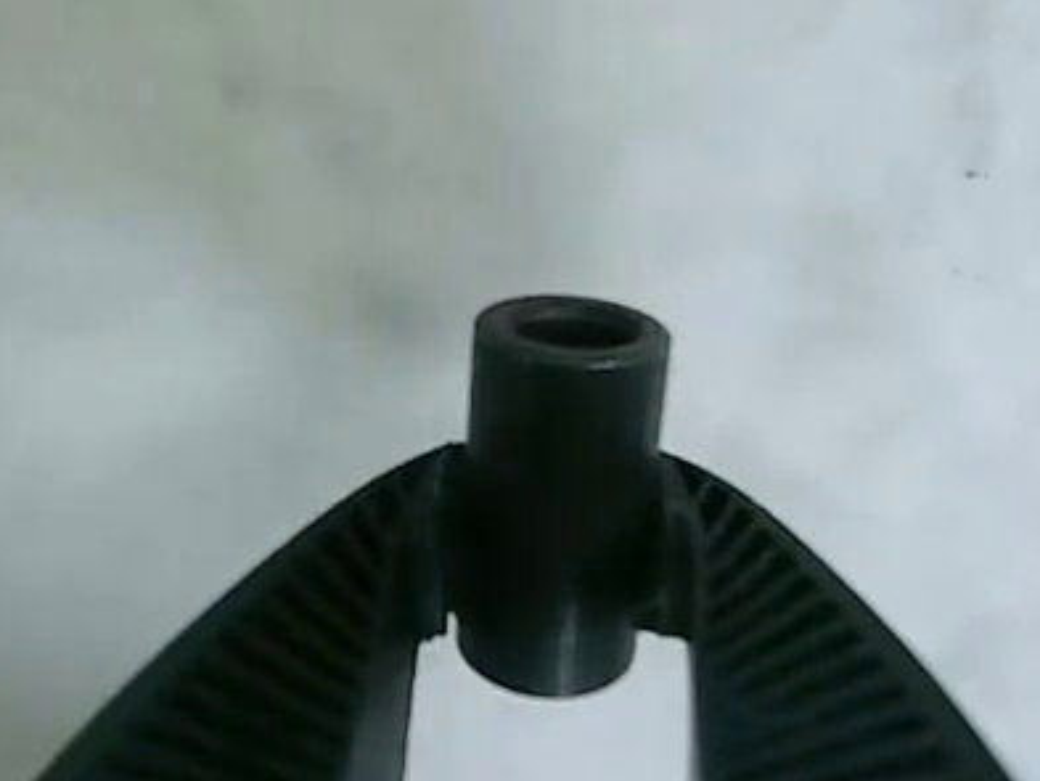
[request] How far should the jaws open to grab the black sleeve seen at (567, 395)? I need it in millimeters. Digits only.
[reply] 21
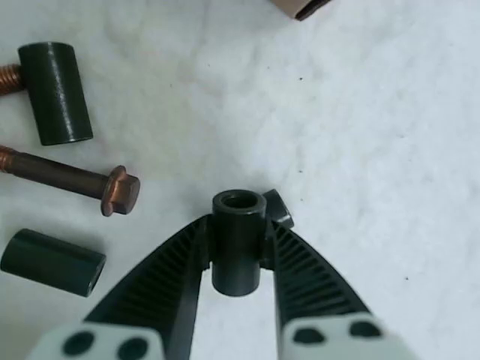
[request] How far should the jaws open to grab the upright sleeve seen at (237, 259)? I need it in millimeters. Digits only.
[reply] 18
